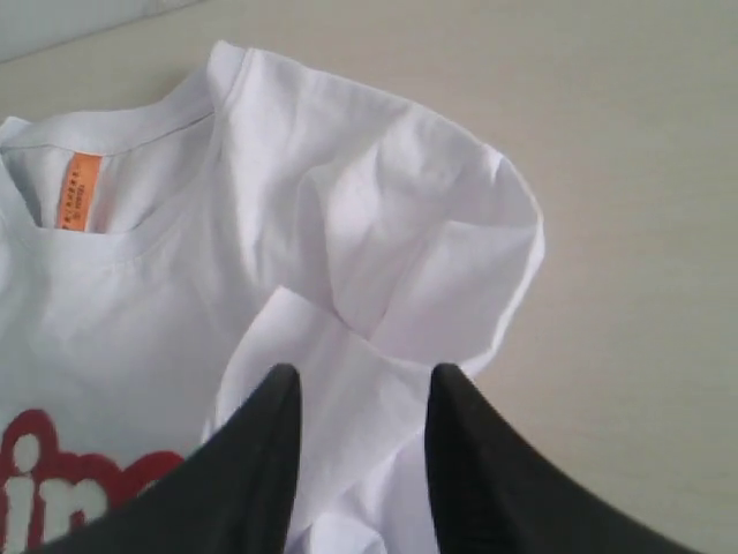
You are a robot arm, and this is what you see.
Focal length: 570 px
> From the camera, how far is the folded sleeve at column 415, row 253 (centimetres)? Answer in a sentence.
The estimated depth of the folded sleeve at column 415, row 253 from the camera is 22.0 centimetres.
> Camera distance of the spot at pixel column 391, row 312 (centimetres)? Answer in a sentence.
Measured from the camera, the spot at pixel column 391, row 312 is 21.2 centimetres away.
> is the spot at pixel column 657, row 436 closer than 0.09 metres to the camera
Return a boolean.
false
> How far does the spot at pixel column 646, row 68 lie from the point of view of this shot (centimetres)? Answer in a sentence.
The estimated depth of the spot at pixel column 646, row 68 from the camera is 21.8 centimetres.
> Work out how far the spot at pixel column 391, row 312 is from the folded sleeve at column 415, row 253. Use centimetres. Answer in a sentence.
Between the spot at pixel column 391, row 312 and the folded sleeve at column 415, row 253, the distance is 2.5 centimetres.
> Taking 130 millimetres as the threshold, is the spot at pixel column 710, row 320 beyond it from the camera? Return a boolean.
true
